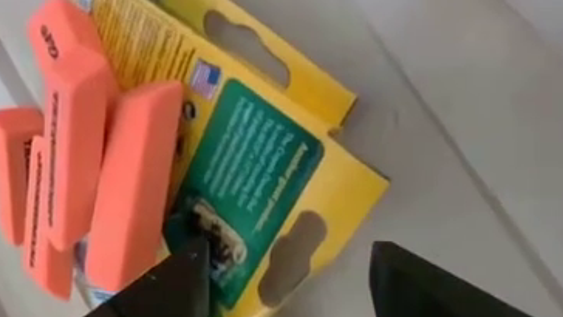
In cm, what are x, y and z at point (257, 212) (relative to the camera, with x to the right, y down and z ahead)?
(-0.7, 1.5, 13.5)

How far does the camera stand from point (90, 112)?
0.429 feet

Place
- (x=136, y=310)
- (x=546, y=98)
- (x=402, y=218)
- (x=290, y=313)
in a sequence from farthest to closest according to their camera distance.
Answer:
(x=290, y=313)
(x=402, y=218)
(x=546, y=98)
(x=136, y=310)

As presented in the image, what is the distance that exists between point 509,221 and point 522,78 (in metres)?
0.034

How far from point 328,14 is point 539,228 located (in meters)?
0.074

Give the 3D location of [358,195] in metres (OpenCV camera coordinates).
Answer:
(0.018, 0.009, 0.119)

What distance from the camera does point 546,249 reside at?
0.120 m

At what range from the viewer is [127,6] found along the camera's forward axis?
143 millimetres

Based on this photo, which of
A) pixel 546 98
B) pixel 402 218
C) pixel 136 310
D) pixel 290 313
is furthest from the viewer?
pixel 290 313

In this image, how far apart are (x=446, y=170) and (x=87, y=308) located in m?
0.175

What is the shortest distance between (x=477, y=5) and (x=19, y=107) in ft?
0.583

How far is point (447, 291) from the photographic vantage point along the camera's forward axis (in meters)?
0.079

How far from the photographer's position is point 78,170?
135 millimetres

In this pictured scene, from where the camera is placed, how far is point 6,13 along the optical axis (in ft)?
0.690

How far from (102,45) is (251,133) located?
0.194ft

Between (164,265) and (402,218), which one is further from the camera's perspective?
(402,218)

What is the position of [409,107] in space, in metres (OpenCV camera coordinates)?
(0.032, -0.013, 0.130)

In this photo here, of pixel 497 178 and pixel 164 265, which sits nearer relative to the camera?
pixel 164 265

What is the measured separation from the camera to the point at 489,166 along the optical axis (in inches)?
4.83

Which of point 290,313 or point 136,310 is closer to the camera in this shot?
point 136,310

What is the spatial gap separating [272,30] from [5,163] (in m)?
0.127

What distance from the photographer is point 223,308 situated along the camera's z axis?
0.149 metres

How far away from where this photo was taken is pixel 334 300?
153 mm
